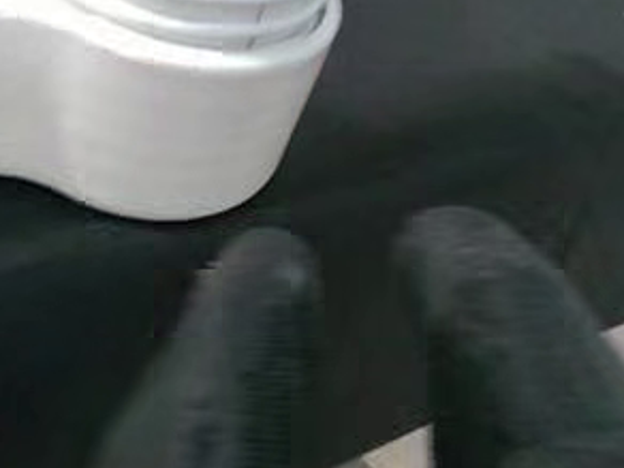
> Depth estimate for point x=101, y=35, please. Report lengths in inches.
6.2 inches
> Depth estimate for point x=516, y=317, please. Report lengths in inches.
2.9 inches
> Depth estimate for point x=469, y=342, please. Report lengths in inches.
2.9 inches
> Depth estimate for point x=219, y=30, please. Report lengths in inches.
6.6 inches
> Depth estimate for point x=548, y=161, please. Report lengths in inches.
11.9 inches
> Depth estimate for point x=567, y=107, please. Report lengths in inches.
12.0 inches
